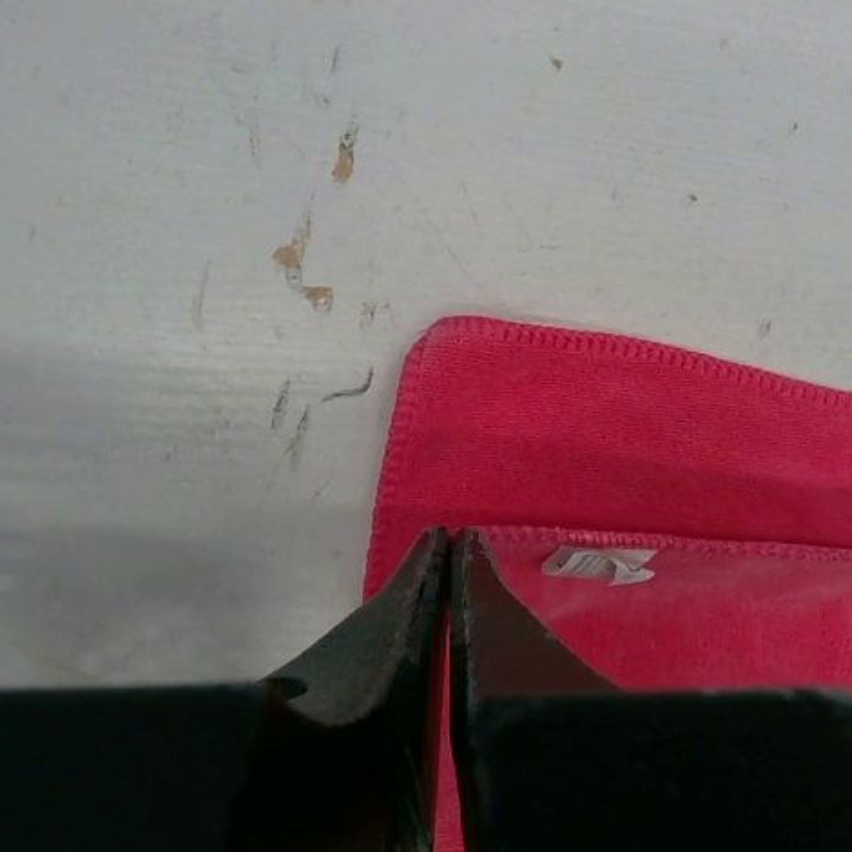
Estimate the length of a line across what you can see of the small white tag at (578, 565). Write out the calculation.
Actual size ≈ 3.1 cm
Edges: (542, 565), (646, 567)
Size in pixels = sqrt((646 - 542)^2 + (567 - 565)^2) = 104 px
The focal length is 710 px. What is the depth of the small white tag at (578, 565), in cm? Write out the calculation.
Depth = focal length * actual size / size in pixels = 710 * 3.1 / 104 = 21.2 cm
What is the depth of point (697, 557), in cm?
21.1
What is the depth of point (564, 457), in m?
0.21
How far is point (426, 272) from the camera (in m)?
0.20
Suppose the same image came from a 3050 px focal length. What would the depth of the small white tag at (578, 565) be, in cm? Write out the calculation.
Depth = focal length * actual size / size in pixels = 3050 * 3.1 / 104 = 90.9 cm
